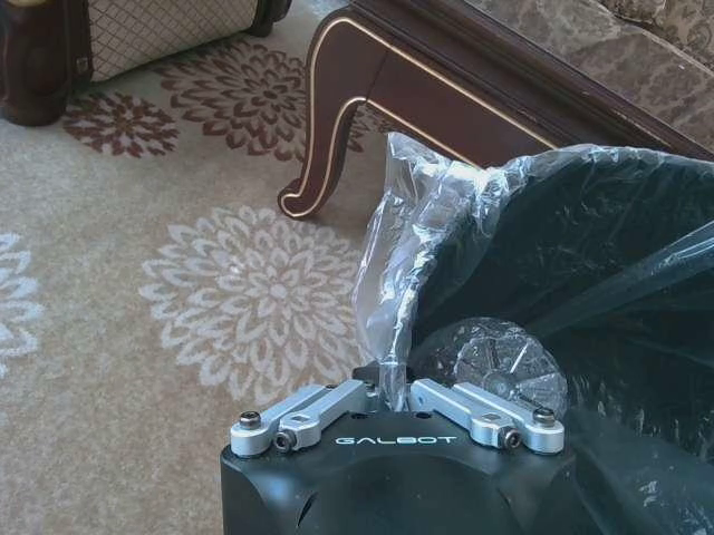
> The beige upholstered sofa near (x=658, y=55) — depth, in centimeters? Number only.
188.5
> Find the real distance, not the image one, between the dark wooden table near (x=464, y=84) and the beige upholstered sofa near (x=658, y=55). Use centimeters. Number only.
179.9
